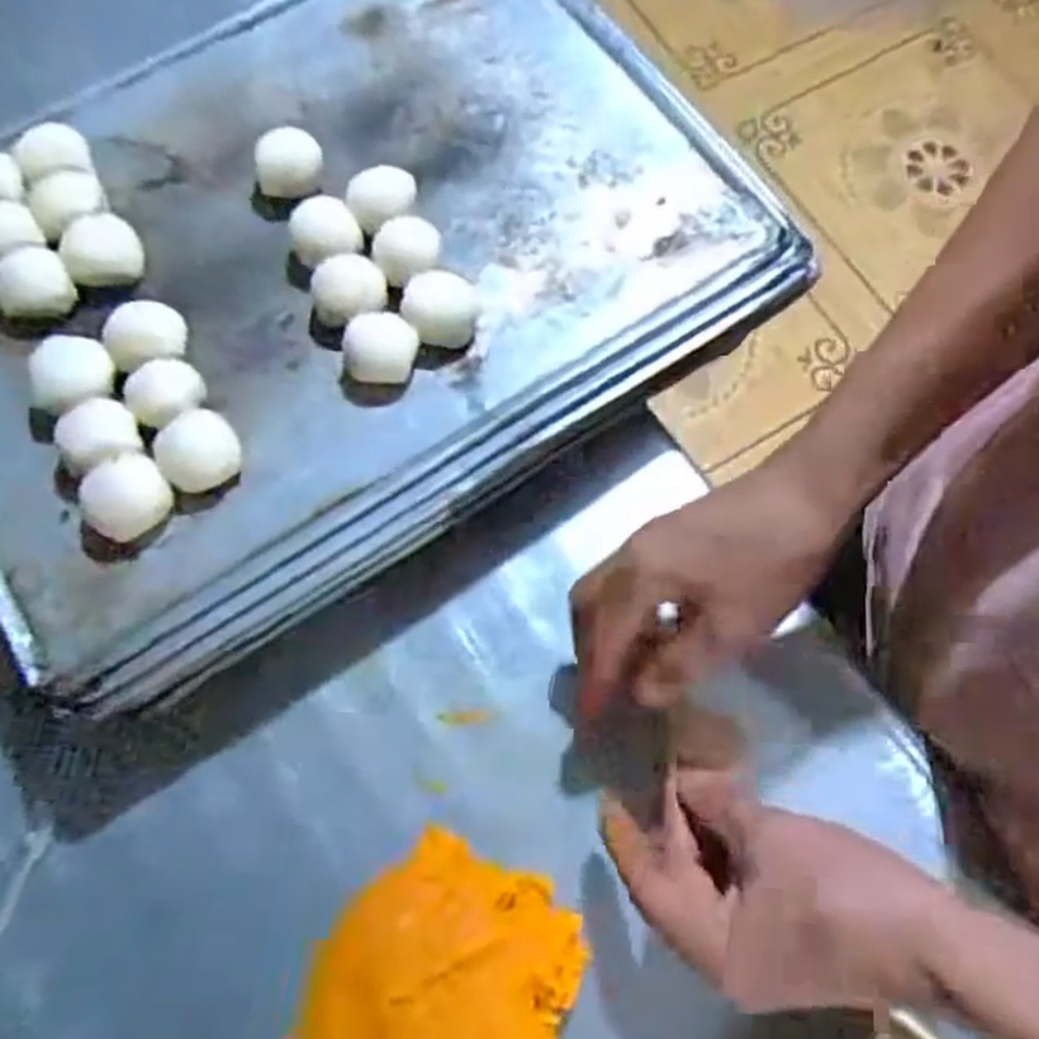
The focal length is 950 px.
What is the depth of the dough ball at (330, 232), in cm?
53.0
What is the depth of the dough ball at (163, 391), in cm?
49.6
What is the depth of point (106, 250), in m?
0.507
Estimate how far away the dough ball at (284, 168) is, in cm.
54.7
